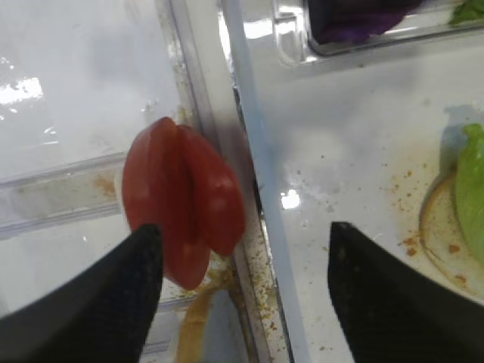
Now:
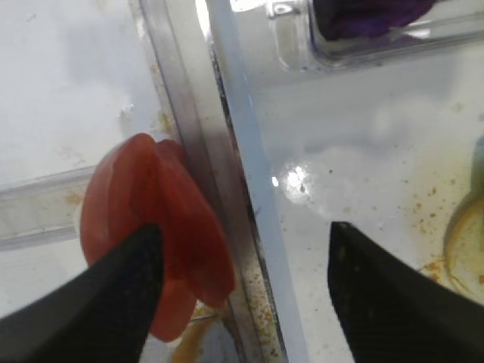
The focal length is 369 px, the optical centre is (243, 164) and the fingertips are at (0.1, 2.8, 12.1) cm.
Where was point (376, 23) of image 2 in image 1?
[359, 31]
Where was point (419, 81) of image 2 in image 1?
[394, 79]
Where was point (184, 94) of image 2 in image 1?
[201, 90]
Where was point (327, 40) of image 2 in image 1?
[319, 44]
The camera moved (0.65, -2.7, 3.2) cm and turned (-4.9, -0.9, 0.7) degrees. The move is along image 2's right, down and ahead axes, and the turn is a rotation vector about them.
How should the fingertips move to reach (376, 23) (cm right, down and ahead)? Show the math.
Same point in image 1: (359, 31)
Lens distortion: small
Corrected for the turn = (359, 31) rotated by (4.9, 0.9, -0.7) degrees = (368, -8)
Shift in y = -8 - 23 = -31 px
Pixels from centre = -8 - 164 = -172 px
Depth = (focal length * move down - pixels from centre * move ahead) / shift = (369 * (-2.7) - (-172) * 3.2) / (-31) = (-996.3 - (-550.4)) / (-31) = -445.9 / (-31) = 14.4 cm
Right of the camera = (x - centre x) * depth / focal length = (376 - 243) * 14.4 / 369 = 5.2 cm
Down from the camera = (y - centre y) * depth / focal length = (23 - 164) * 14.4 / 369 = -5.5 cm
From the fingertips = (right, down, depth) - fingertips = (5.2, -5.5, 14.4) - (0.1, 2.8, 12.1) = (5.1, -8.3, 2.3) cm
Between the fingers? no
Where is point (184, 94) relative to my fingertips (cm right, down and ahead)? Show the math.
Same point in image 1: (201, 90)
Lens distortion: small
Corrected for the turn = (201, 90) rotated by (4.9, 0.9, -0.7) degrees = (205, 57)
Shift in y = 57 - 94 = -37 px
Pixels from centre = 57 - 164 = -107 px
Depth = (focal length * move down - pixels from centre * move ahead) / shift = (369 * (-2.7) - (-107) * 3.2) / (-37) = (-996.3 - (-342.4)) / (-37) = -653.9 / (-37) = 17.7 cm
Right of the camera = (x - centre x) * depth / focal length = (184 - 243) * 17.7 / 369 = -2.8 cm
Down from the camera = (y - centre y) * depth / focal length = (94 - 164) * 17.7 / 369 = -3.4 cm
From the fingertips = (right, down, depth) - fingertips = (-2.8, -3.4, 17.7) - (0.1, 2.8, 12.1) = (-2.9, -6.2, 5.6) cm
Between the fingers? no
